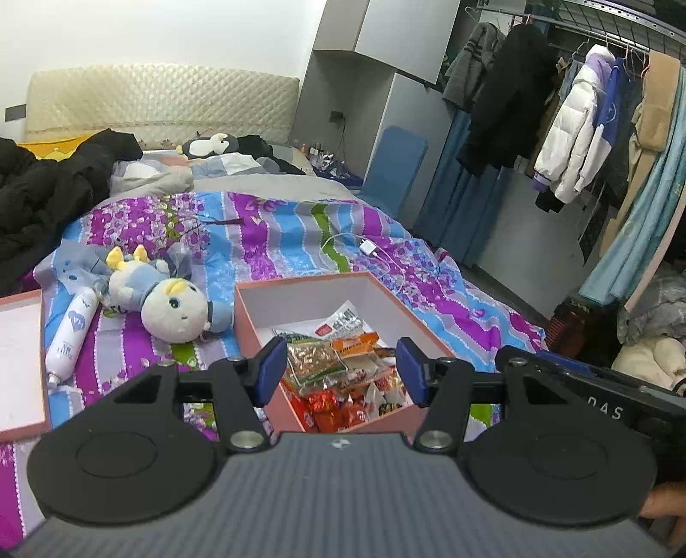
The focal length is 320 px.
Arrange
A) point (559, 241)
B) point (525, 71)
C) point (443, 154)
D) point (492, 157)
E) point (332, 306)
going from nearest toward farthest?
point (332, 306)
point (525, 71)
point (492, 157)
point (559, 241)
point (443, 154)

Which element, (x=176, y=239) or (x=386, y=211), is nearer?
(x=176, y=239)

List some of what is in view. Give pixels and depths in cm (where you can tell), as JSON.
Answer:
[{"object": "plush toy", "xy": [172, 301], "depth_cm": 51.6}, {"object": "white packet", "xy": [343, 322], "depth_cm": 68.5}, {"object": "box lid", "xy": [19, 356]}, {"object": "snacks", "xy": [343, 374], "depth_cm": 53.0}, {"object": "white tube", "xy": [71, 333], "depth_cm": 41.5}, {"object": "pink box", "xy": [251, 320]}]

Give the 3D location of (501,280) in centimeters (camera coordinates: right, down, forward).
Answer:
(130.6, 9.1, 240.0)

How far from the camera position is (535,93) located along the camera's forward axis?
1.25 metres

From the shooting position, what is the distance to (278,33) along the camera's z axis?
1.72m

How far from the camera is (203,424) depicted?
0.42 metres

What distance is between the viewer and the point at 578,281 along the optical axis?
72.12 inches

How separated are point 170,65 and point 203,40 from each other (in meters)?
0.27

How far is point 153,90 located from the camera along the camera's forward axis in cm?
144.8

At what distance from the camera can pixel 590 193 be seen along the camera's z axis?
1.07m

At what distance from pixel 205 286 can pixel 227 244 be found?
166 millimetres

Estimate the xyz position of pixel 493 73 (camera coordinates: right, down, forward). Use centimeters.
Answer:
(71.4, -91.9, 117.8)

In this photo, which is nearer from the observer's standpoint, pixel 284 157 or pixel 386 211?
pixel 284 157

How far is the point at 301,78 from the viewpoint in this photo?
1.98 meters

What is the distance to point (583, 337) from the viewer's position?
1.38 metres

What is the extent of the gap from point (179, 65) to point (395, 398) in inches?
80.03

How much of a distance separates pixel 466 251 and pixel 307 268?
1.97 meters
